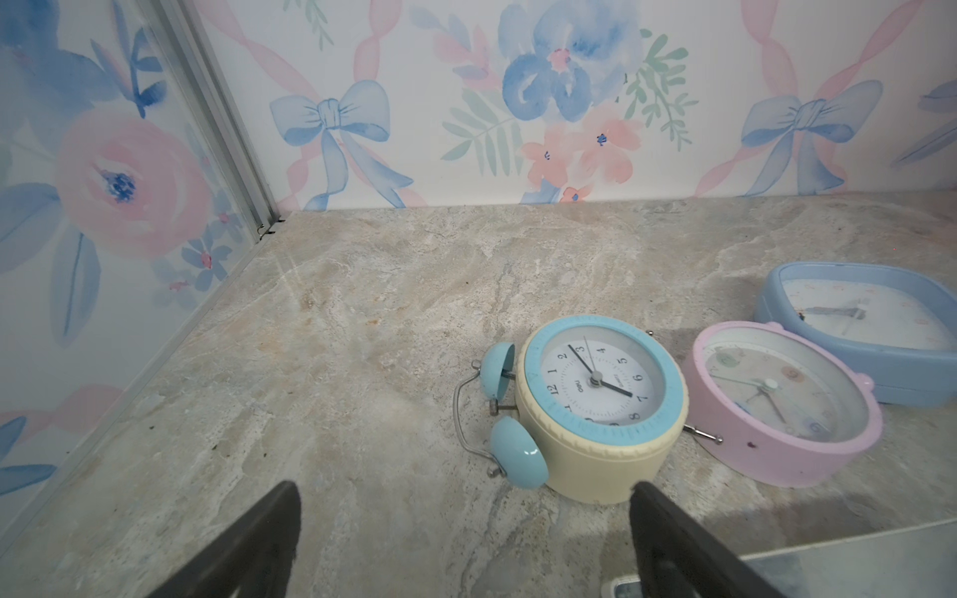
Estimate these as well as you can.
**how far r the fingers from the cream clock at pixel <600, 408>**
Close to 9.3 cm.

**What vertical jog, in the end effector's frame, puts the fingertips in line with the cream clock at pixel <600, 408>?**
Go 2.8 cm down.

